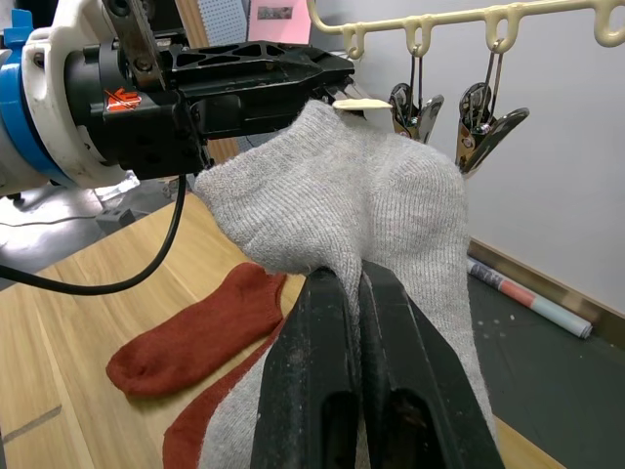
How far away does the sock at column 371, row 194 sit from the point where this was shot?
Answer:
approx. 123 mm
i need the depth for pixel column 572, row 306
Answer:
approx. 1064 mm
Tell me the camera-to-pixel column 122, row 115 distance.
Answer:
approx. 143 mm
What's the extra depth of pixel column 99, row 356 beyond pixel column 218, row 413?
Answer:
approx. 267 mm
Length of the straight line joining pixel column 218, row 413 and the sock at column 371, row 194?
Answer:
approx. 78 mm
